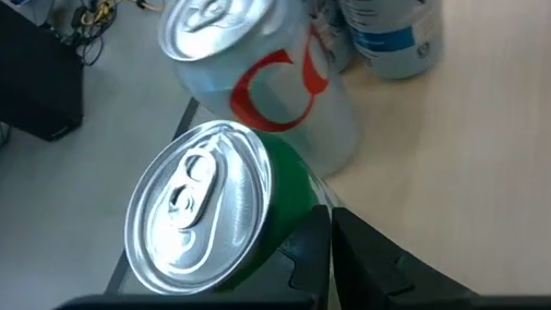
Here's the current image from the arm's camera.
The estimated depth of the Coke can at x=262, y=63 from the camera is 5.3 in.
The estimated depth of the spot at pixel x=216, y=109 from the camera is 6.0 in.
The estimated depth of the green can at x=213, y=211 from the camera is 4.4 in.
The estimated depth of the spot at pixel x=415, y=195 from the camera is 7.8 in.
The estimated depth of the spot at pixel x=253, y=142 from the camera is 4.4 in.
